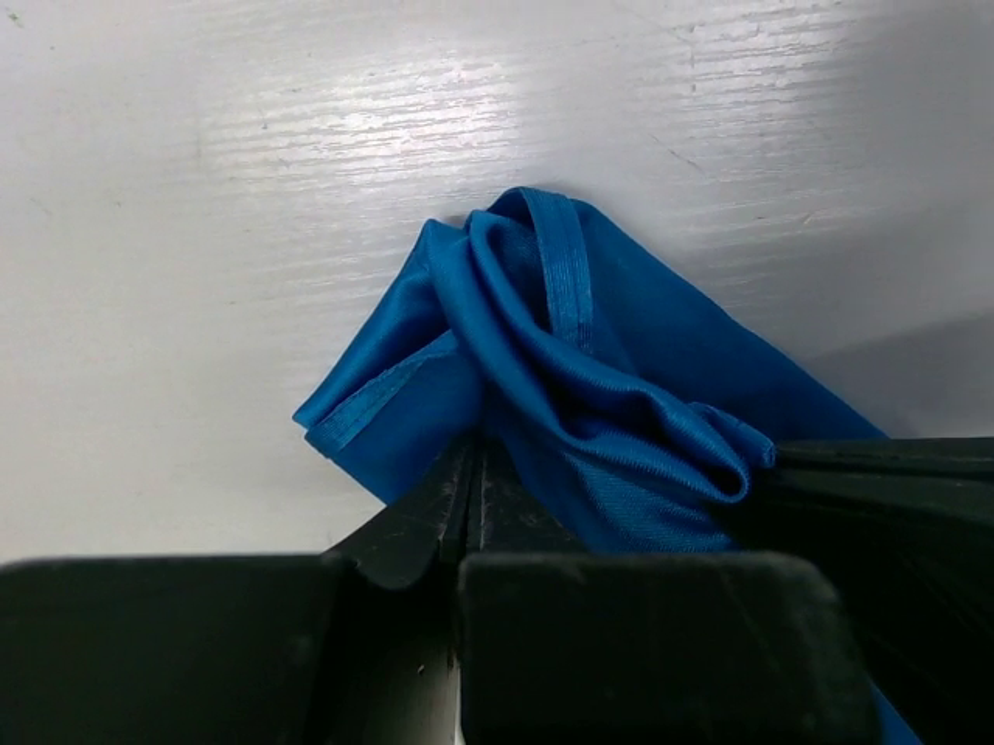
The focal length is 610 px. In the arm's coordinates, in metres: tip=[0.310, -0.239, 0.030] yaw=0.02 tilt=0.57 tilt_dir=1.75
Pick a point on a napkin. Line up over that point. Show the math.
Napkin: at (622, 387)
Where the gripper would land: (486, 420)
Offset right in the image ≈ 0.032 m
Offset up in the image ≈ 0.023 m
Image right, in the arm's axes = (cos(yaw), sin(yaw)) = (cos(0.02), sin(0.02)) = (1.000, 0.020)
Image up, in the arm's axes = (-sin(yaw), cos(yaw)) = (-0.020, 1.000)
Move = offset right × image right + offset up × image up = 0.032 × (1.000, 0.020) + 0.023 × (-0.020, 1.000) = (0.032, 0.024) m
Goal = tip + move = (0.310, -0.239) + (0.032, 0.024) = (0.342, -0.215) m
Distance to move = √(0.032² + 0.024²) = 0.040 m
Lined up to begin with (within 0.02 m)? 0.040 ≥ 0.02, so no
